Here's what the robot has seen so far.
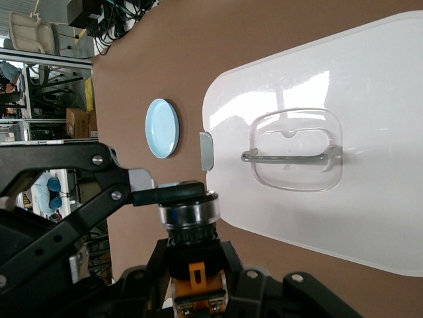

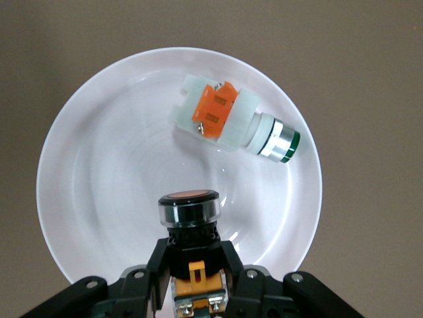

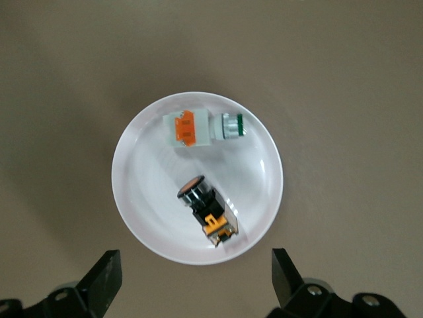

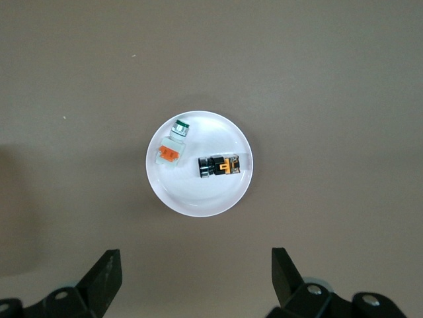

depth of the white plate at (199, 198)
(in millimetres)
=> 465 millimetres
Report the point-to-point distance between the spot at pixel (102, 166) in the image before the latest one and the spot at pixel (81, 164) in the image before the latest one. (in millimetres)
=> 27 millimetres
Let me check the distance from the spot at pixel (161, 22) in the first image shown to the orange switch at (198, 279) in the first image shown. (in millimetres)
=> 803 millimetres
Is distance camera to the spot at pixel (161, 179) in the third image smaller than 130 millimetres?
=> No
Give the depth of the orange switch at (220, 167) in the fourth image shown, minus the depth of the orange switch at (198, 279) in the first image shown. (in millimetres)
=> 277 millimetres
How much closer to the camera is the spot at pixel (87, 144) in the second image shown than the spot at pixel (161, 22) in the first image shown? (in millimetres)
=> 593 millimetres
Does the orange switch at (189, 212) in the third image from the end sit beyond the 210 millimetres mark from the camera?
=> No
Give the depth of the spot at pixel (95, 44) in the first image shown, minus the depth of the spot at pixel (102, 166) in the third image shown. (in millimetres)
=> 894 millimetres
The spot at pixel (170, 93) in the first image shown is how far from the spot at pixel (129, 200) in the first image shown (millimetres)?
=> 670 millimetres
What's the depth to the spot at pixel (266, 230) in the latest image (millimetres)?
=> 468 millimetres
